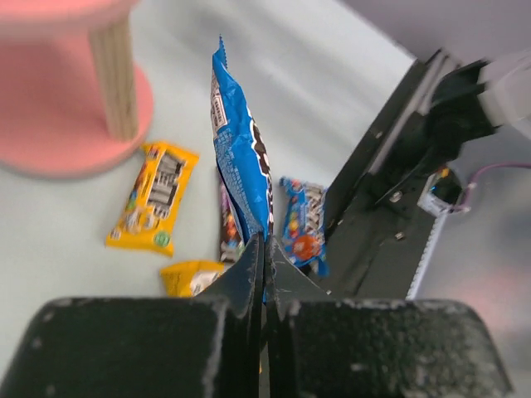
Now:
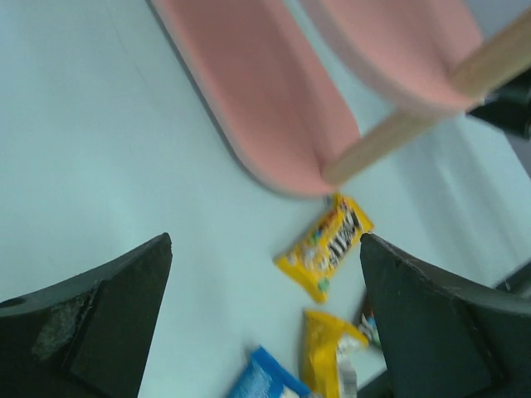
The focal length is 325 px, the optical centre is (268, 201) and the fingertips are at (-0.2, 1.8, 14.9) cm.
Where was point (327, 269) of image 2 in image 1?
[155, 224]
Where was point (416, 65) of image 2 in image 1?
out of view
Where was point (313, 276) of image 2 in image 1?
[144, 238]
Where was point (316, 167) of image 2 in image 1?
[101, 131]
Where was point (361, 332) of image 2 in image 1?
[222, 261]
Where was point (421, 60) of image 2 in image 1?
out of view
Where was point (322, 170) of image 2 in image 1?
[107, 129]
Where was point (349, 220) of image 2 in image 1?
[169, 164]
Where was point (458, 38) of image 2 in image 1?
out of view
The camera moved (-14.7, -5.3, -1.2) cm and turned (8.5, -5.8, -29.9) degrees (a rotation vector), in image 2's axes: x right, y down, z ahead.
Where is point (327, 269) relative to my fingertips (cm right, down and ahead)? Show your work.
In image 1: (155, 224)
Lens distortion: small
Without the rotation = (155, 224) rotated by (-8.5, 5.8, 29.9) degrees = (180, 219)
Parallax in x = 180 - 327 = -147 px
Pixels from centre = 180 - 268 = -88 px
Depth = (focal length * move right - pixels from centre * move ahead) / parallax = (325 * (-14.7) - (-88) * (-1.2)) / (-147) = (-4777.5 - 105.6) / (-147) = -4883.1 / (-147) = 33.2 cm
Right of the camera = (x - centre x) * depth / focal length = (327 - 268) * 33.2 / 325 = 6.0 cm
Down from the camera = (y - centre y) * depth / focal length = (269 - 201) * 33.2 / 325 = 6.9 cm
Offset = (right, down, depth) - fingertips = (6.0, 6.9, 33.2) - (-0.2, 1.8, 14.9) = (6.2, 5.1, 18.3) cm
If I closed now, would that point be between the fingertips? no
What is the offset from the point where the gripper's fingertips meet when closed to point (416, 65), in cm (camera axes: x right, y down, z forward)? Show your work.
In image 1: out of view, so can't triangulate
Depth by eye: about 22.2 cm
Right of the camera: about 10.3 cm
Down from the camera: about -9.4 cm
Offset = (right, down, depth) - fingertips = (10.3, -9.4, 22.2) - (-0.2, 1.8, 14.9) = (10.5, -11.2, 7.3) cm
If I closed now, would that point be between the fingertips? no
